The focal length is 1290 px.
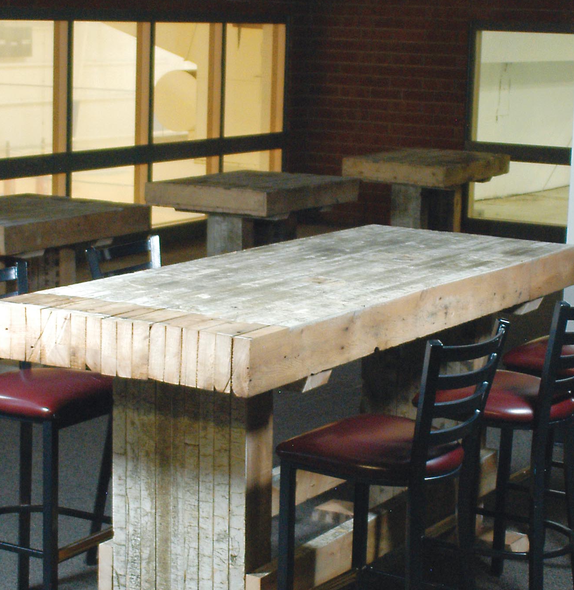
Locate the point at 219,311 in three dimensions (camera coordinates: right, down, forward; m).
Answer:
(-0.15, 0.04, 2.95)

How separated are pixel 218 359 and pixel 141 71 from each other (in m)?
7.26

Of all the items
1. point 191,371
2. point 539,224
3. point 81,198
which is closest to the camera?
point 191,371

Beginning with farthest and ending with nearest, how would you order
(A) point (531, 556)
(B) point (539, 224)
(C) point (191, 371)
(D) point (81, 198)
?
1. (B) point (539, 224)
2. (D) point (81, 198)
3. (A) point (531, 556)
4. (C) point (191, 371)

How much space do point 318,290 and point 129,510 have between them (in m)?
0.73

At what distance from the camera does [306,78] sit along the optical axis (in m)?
11.4

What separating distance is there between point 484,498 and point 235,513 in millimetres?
1753

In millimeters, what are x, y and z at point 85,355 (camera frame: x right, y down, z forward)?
(-450, 136, 2871)

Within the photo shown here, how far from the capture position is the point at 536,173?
10.7 metres

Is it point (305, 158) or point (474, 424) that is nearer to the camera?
point (474, 424)

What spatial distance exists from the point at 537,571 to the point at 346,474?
758 millimetres

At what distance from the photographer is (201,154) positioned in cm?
1034

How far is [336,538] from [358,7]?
827cm

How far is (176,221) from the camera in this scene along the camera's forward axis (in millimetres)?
10219

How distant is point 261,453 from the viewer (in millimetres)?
3073

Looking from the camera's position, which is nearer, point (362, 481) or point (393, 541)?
point (362, 481)

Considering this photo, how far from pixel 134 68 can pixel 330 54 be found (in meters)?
2.31

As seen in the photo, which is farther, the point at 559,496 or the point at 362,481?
the point at 559,496

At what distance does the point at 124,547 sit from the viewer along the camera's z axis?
3243 millimetres

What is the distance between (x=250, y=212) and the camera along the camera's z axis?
6661 millimetres

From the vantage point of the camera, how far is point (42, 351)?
2927 millimetres

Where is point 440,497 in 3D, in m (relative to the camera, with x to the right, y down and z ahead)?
(0.50, 0.66, 4.18)

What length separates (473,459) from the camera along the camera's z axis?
3155 millimetres
